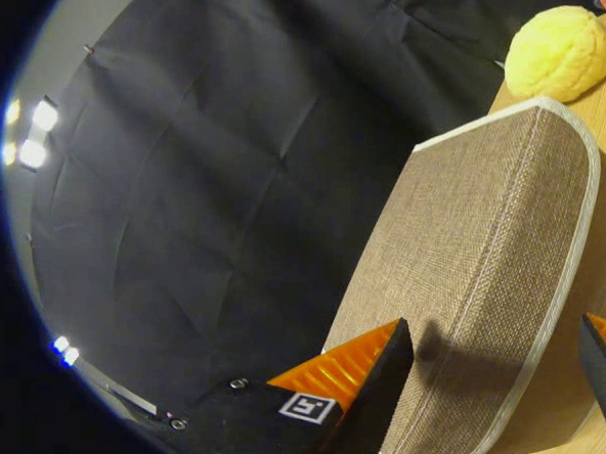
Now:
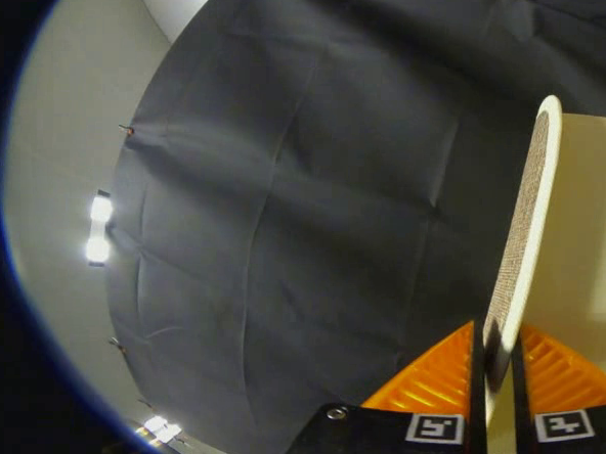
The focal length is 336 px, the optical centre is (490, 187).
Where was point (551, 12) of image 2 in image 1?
[419, 26]
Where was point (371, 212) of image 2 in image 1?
[235, 154]
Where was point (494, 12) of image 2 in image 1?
[379, 18]
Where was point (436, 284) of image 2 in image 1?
[266, 220]
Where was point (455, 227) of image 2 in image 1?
[289, 178]
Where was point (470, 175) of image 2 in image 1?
[312, 141]
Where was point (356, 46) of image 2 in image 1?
[269, 23]
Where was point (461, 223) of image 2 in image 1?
[295, 176]
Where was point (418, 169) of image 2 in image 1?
[276, 128]
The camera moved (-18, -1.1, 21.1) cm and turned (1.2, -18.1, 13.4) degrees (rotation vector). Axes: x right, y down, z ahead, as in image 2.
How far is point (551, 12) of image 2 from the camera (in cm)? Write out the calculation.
In image 1: (419, 26)
Lens distortion: too large to triangulate
Depth ≈ 68.9 cm
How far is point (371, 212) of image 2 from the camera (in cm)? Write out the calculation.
In image 1: (235, 154)
Lens distortion: too large to triangulate
Depth ≈ 66.1 cm
